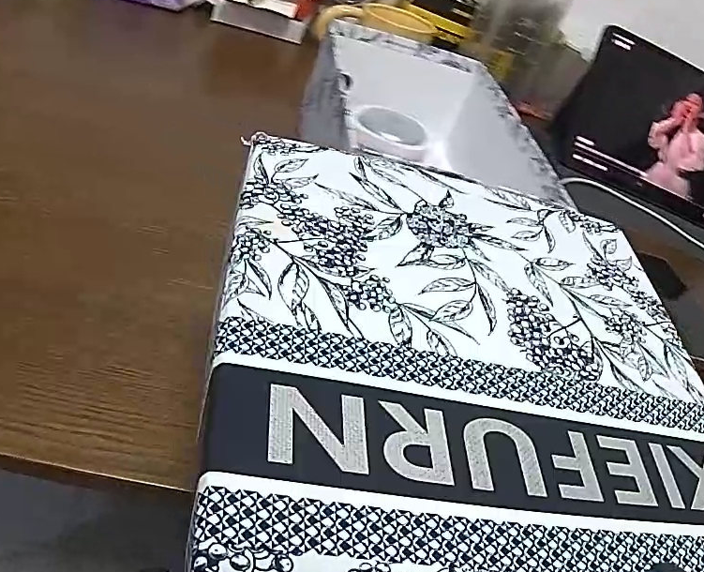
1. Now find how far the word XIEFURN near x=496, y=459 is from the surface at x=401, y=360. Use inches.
1.2 inches
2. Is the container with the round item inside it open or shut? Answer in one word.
Open
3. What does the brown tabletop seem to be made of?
It seems to be made of wood or a wood-look material.
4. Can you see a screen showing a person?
Yes, a screen at the right shows a person dressed in pink.
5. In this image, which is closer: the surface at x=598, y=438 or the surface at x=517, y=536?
the surface at x=517, y=536
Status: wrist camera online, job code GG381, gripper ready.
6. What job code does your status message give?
Job code GG381
